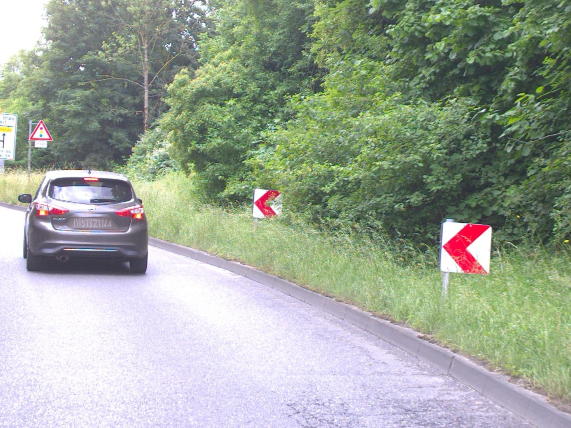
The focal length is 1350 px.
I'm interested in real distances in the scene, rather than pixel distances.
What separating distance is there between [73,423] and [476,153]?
33.0ft

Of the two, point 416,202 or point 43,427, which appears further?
point 416,202

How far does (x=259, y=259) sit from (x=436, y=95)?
3.88 metres

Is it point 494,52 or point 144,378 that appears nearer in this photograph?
point 144,378

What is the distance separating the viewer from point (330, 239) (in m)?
18.3

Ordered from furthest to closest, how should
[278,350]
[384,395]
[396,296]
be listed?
[396,296]
[278,350]
[384,395]

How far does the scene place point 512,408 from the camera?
8.99 metres

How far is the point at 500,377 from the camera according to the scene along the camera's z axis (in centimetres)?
968

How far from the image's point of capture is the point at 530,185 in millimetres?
17902

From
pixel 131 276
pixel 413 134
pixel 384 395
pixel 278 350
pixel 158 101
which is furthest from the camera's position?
pixel 158 101

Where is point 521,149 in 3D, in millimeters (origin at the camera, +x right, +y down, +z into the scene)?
(3147, -864, 18042)

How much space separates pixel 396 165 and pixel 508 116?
177 cm

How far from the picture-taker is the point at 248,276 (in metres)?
20.7

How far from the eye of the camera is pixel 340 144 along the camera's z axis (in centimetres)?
2012

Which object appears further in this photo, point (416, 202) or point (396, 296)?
point (416, 202)

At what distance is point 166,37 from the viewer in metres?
69.6

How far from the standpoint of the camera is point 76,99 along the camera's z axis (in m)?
68.4

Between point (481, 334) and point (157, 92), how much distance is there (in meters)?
55.7

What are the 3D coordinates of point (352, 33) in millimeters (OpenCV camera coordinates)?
(1236, -3285, 24802)

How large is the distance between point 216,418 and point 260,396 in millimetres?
956

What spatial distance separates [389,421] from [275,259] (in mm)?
11315

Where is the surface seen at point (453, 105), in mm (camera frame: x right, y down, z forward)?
(2476, -1589, 19875)

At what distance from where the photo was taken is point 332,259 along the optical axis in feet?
57.2
